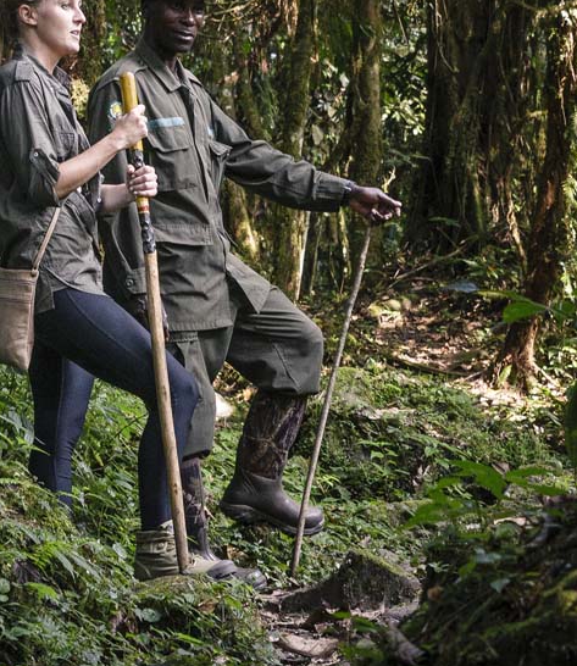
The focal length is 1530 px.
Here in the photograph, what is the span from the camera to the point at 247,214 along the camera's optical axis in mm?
11398

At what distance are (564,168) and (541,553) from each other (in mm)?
7399

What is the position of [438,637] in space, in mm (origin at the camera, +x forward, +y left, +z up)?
(3041, -295, -598)

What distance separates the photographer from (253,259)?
11267 mm

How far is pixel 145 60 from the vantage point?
6.62 meters

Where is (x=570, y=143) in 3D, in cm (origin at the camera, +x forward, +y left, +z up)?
(1010, -187, 126)

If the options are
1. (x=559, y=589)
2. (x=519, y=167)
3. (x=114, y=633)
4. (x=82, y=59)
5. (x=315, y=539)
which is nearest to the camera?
(x=559, y=589)

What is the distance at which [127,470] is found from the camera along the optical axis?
7846 mm

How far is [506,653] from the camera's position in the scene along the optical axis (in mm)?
2702

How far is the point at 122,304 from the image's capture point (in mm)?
6588

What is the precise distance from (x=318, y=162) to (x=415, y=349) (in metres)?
1.94

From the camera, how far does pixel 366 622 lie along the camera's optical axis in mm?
3411

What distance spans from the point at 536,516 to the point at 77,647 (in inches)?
85.5

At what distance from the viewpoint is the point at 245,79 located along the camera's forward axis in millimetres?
11471

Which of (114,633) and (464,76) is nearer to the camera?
(114,633)

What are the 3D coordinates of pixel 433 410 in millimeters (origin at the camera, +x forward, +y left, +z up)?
(10185, -964, -512)

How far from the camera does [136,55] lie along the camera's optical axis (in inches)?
261

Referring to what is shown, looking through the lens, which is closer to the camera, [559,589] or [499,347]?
[559,589]

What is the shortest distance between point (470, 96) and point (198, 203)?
538 centimetres

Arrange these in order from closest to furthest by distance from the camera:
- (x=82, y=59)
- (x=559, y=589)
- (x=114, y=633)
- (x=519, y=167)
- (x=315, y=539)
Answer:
(x=559, y=589)
(x=114, y=633)
(x=315, y=539)
(x=82, y=59)
(x=519, y=167)

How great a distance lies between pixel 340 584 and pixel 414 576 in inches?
16.8

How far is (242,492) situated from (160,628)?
6.50 ft

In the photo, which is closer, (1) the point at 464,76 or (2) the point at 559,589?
(2) the point at 559,589
